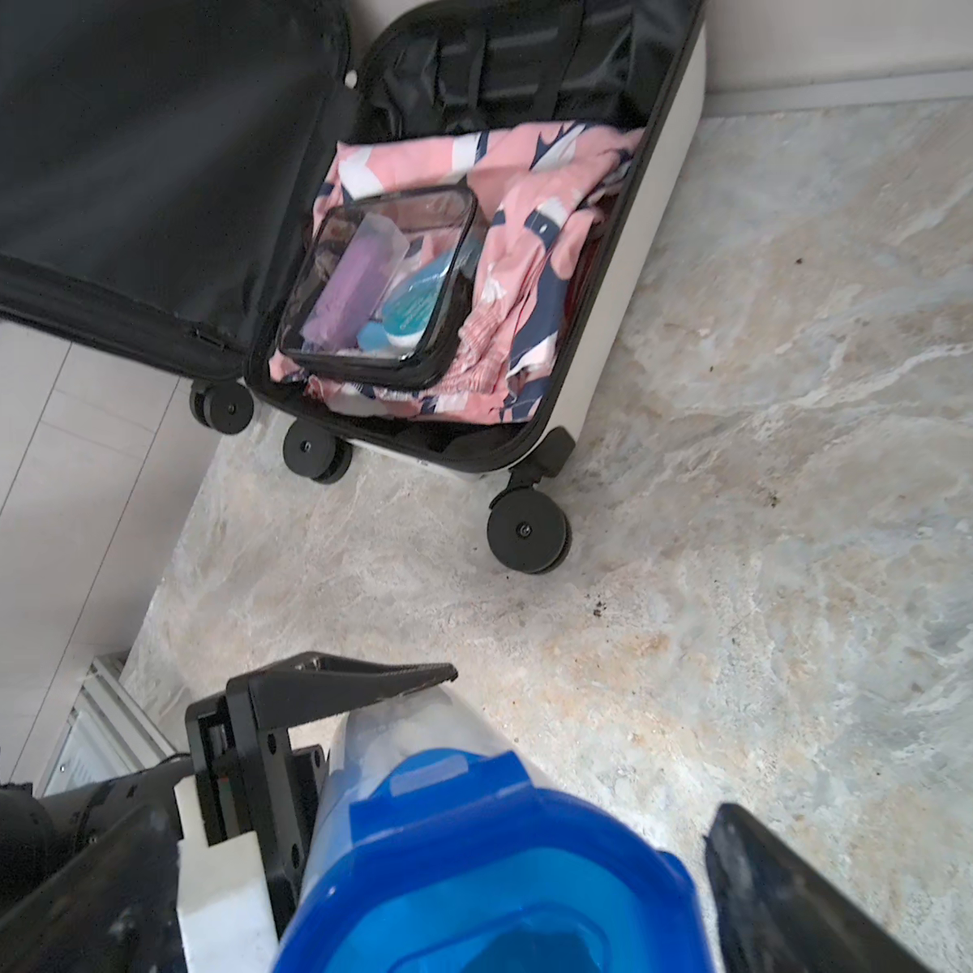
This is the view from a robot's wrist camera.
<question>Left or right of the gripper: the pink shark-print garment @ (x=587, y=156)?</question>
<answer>right</answer>
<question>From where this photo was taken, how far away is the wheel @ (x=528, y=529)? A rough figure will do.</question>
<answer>about 406 millimeters</answer>
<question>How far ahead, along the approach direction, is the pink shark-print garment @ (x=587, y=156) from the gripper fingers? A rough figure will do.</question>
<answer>about 384 millimeters</answer>
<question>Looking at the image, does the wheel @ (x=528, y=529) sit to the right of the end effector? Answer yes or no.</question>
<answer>yes</answer>
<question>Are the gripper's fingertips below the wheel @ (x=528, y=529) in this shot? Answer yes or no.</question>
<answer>yes</answer>
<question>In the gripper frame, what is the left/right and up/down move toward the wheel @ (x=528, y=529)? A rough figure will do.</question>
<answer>right by 80 millimeters and down by 100 millimeters</answer>
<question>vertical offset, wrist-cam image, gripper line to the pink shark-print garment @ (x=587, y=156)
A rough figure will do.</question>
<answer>up by 130 millimeters</answer>
